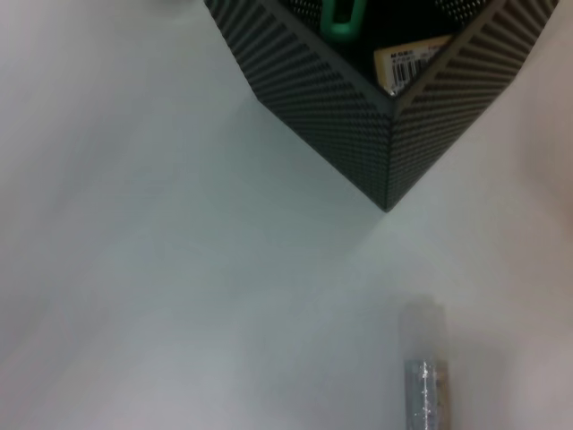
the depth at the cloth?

not in this picture

Looking at this photo, what's the depth of the point at (206, 391)?

0.197 meters

I'd like to know the distance between the point at (66, 302) and the point at (485, 286).

0.156 meters

